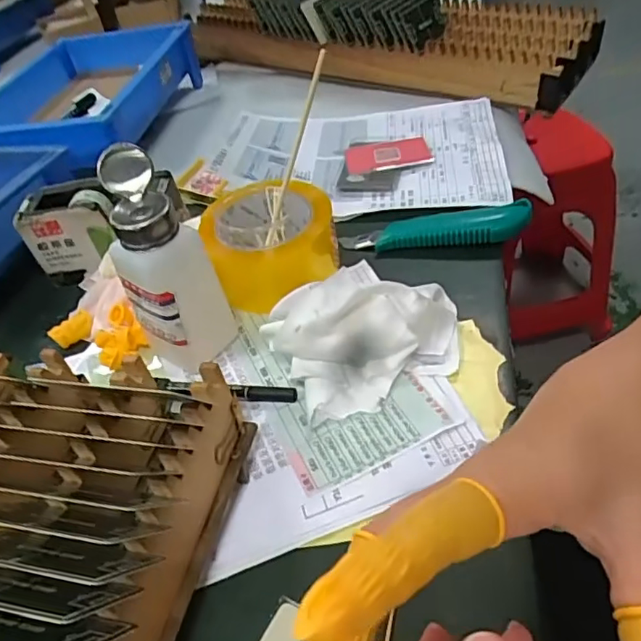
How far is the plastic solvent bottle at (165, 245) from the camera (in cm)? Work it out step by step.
Endpoints: (110, 147), (205, 362)
Real size ~ 16.1 cm
Size in pixels = sqrt((205 - 110)**2 + (362 - 147)**2) = 235 px
Focal length ~ 560 px
Distance from the camera = focal length * real size / size in pixels = 560 * 16.1 / 235 = 38.4 cm
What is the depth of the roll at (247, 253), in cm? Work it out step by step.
Endpoints: (209, 257), (331, 203)
Real size ~ 11.1 cm
Size in pixels = sqrt((331 - 209)**2 + (257 - 203)**2) = 133 px
Distance from the camera = focal length * real size / size in pixels = 560 * 11.1 / 133 = 46.7 cm
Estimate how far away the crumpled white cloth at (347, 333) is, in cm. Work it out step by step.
Endpoints: (290, 376), (449, 298)
Real size ~ 12.1 cm
Size in pixels = sqrt((449 - 290)**2 + (376 - 298)**2) = 177 px
Distance from the camera = focal length * real size / size in pixels = 560 * 12.1 / 177 = 38.3 cm
